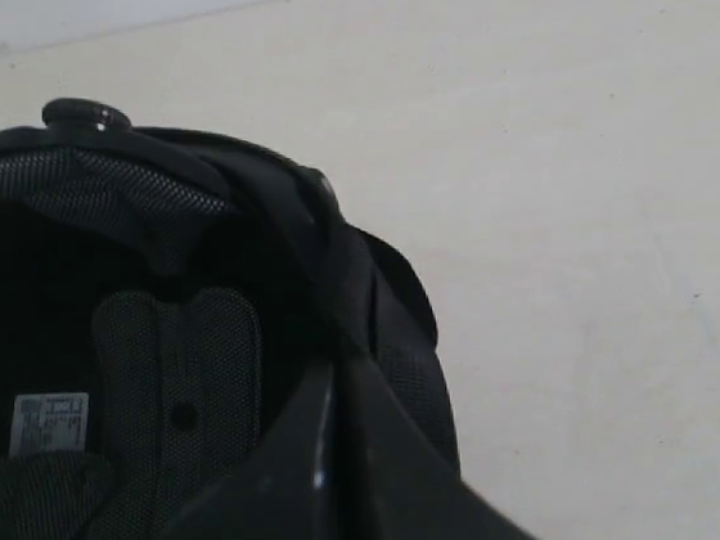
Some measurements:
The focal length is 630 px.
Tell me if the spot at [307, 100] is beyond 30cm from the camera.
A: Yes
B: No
A: Yes
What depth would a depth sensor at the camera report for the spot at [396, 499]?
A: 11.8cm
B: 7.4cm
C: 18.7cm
B: 7.4cm
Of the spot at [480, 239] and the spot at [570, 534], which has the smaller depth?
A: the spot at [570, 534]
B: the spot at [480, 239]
A: the spot at [570, 534]
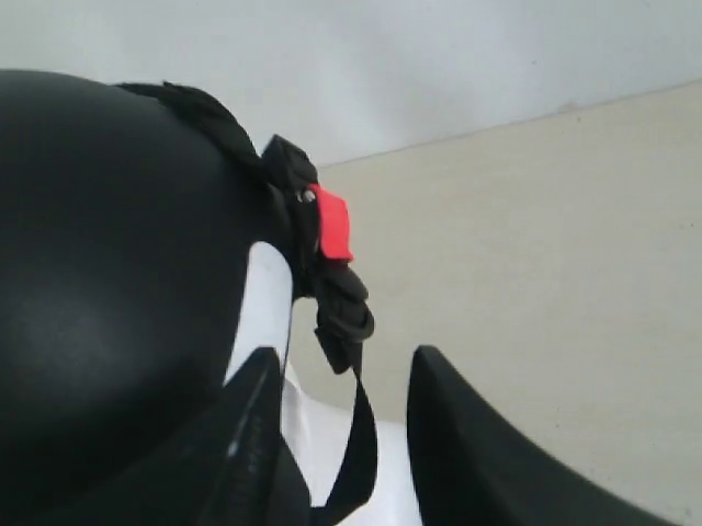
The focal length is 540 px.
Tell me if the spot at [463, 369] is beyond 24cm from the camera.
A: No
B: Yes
B: Yes
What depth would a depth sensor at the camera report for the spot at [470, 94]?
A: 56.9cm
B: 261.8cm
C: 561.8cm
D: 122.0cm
A: 56.9cm
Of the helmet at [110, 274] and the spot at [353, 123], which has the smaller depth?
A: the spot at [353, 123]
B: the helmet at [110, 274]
B: the helmet at [110, 274]
